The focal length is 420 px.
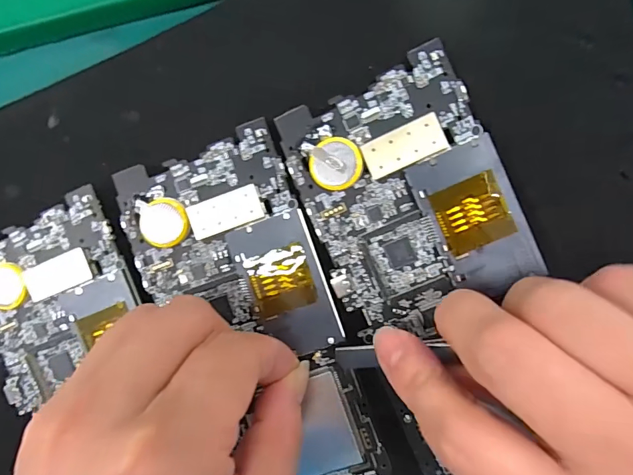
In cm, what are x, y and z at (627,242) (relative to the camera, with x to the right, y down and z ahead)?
(11.7, 0.2, 15.9)

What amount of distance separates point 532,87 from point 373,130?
6.2 centimetres

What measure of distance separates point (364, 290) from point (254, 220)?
0.053 meters

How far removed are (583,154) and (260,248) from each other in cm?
13.0

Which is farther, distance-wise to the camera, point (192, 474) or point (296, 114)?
point (296, 114)

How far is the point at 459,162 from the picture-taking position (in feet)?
0.513

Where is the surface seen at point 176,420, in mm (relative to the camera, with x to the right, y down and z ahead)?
(-35, 46, 105)

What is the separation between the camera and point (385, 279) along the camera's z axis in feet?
0.548

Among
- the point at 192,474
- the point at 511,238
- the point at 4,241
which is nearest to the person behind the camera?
the point at 192,474

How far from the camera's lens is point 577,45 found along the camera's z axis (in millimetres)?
154

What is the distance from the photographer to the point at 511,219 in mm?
155

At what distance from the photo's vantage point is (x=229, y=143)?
17.4 centimetres

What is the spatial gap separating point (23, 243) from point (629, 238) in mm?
249

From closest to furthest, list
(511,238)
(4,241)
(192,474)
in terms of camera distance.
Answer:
(192,474) → (511,238) → (4,241)

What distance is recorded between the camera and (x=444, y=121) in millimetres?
159

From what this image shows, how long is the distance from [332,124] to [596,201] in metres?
0.105

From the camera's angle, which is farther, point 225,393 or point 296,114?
point 296,114

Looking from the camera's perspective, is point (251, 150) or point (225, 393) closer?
point (225, 393)

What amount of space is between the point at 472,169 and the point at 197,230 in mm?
110

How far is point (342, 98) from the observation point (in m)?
0.163

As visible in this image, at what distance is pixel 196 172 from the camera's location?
0.573 feet

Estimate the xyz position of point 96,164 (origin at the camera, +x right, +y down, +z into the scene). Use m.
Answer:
(-0.098, -0.033, 0.188)

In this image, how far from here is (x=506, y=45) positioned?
0.159 metres
